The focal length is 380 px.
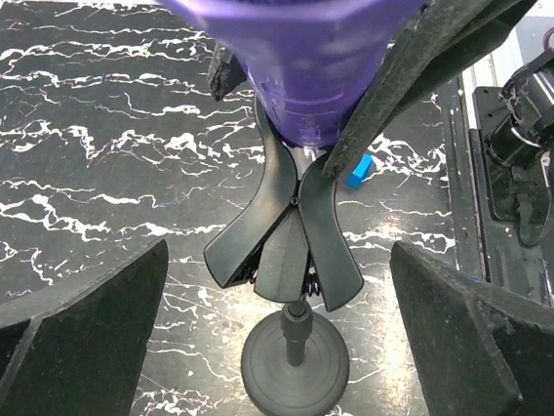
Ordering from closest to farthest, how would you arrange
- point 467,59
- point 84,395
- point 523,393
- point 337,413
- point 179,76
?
point 523,393, point 84,395, point 467,59, point 337,413, point 179,76

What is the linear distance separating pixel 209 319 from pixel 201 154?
8.34 inches

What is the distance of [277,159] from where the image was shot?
4.96 inches

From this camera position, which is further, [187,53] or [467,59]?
[187,53]

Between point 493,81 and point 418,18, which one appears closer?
point 418,18

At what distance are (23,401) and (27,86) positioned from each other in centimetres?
63.0

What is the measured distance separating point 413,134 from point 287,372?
0.338 metres

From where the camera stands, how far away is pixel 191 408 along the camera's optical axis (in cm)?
39.1

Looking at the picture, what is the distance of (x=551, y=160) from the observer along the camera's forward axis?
15.84 inches

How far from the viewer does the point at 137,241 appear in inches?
18.24

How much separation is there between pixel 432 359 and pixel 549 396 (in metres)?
0.047

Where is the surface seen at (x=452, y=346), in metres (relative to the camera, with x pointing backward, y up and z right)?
(-0.096, -0.035, 0.045)

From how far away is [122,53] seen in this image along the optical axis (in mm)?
583

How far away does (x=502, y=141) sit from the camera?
456 millimetres

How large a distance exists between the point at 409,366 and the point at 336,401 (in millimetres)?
86

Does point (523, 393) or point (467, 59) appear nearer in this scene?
point (523, 393)

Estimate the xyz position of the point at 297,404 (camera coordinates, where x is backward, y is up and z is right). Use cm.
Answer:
(-38.6, -19.9, 2.1)

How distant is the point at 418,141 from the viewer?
0.503 meters

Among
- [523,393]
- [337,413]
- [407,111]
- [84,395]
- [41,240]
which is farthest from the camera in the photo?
[407,111]

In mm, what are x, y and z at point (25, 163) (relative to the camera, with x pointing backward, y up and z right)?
(-512, 60, -337)

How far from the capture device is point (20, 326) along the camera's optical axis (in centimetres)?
6.8

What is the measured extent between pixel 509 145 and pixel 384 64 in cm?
44.5

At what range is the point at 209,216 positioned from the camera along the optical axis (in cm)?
47.3
